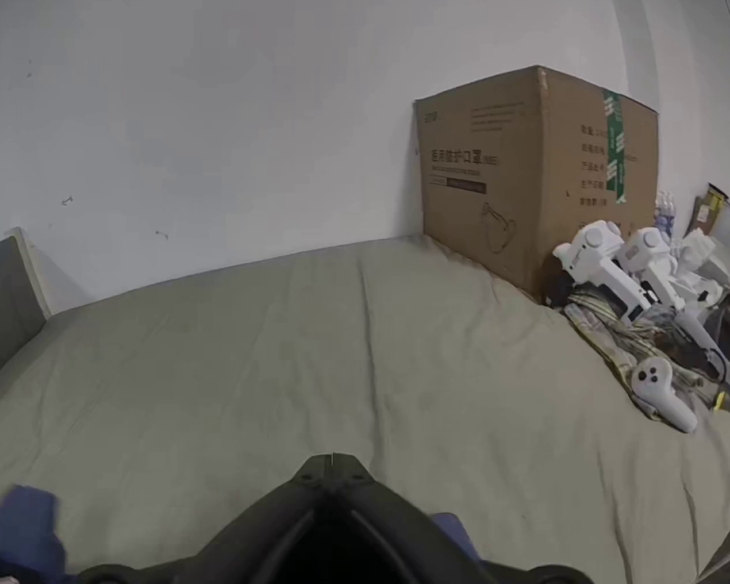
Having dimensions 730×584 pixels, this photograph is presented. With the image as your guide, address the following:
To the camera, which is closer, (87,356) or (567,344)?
(567,344)

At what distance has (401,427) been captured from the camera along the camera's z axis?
365mm

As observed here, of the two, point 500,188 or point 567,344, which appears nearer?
point 567,344

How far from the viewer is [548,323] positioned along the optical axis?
0.561 metres

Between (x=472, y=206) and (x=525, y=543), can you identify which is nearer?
(x=525, y=543)

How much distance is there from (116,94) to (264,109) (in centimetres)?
51.6

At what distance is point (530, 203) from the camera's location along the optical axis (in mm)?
652

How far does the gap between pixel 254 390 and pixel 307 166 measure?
0.813m

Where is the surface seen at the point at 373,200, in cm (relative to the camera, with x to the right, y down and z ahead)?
(3.3, -32.6, 113.7)

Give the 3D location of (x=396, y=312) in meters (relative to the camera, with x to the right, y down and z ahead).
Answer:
(0.063, 0.040, 0.641)

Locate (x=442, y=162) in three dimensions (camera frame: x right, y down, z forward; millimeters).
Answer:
(252, -416, 987)

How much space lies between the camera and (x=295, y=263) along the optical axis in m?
0.992

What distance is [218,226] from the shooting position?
1.011 m

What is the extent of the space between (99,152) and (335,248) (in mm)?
898

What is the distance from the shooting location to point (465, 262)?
2.940 ft

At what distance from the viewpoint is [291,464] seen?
0.321m

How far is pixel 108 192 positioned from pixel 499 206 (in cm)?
119.6

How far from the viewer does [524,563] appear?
7.75 inches

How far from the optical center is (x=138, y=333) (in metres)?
0.639

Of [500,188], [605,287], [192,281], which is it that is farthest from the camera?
[192,281]

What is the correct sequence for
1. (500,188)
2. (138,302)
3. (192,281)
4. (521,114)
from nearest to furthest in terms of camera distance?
1. (521,114)
2. (500,188)
3. (138,302)
4. (192,281)

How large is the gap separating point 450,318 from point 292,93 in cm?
85.5

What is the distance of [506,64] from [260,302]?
1286 millimetres
